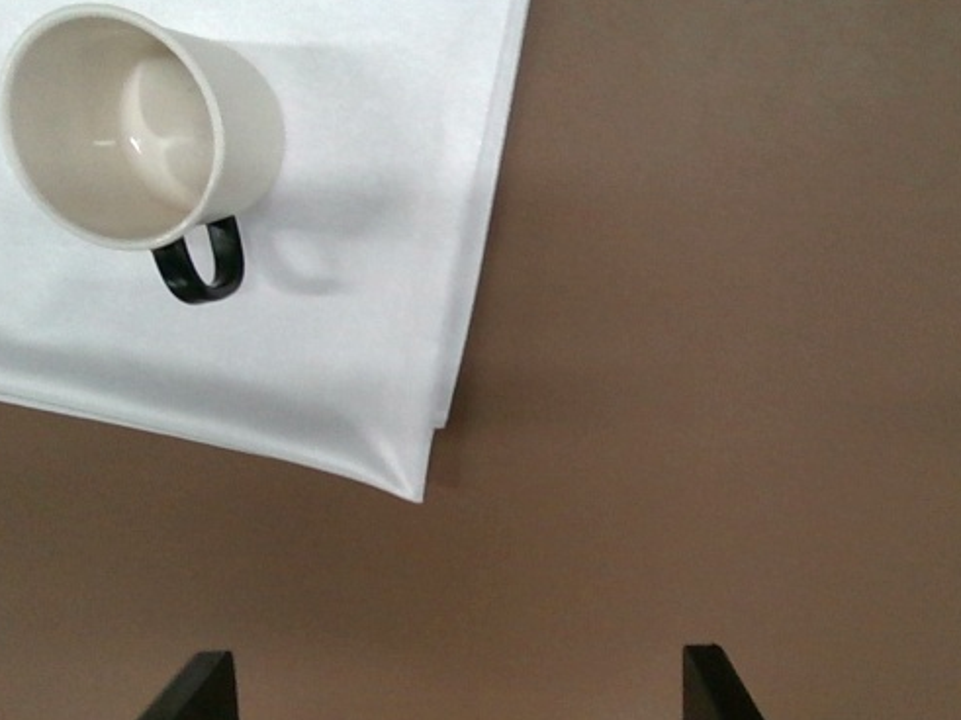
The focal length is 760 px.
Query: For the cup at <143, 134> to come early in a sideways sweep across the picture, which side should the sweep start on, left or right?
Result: Left
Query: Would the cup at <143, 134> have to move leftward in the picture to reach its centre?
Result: No
